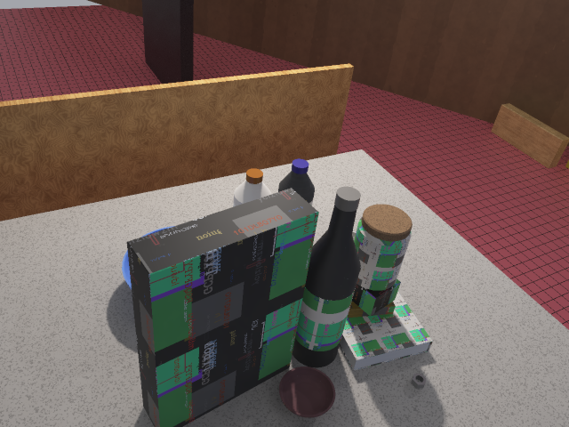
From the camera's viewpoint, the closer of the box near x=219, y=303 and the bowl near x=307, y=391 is the box.
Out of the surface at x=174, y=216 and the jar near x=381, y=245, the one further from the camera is the surface at x=174, y=216.
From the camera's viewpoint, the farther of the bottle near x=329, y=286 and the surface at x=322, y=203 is the surface at x=322, y=203.
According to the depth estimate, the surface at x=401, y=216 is 77.0 cm from the camera.
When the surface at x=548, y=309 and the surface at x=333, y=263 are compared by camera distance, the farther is the surface at x=548, y=309.
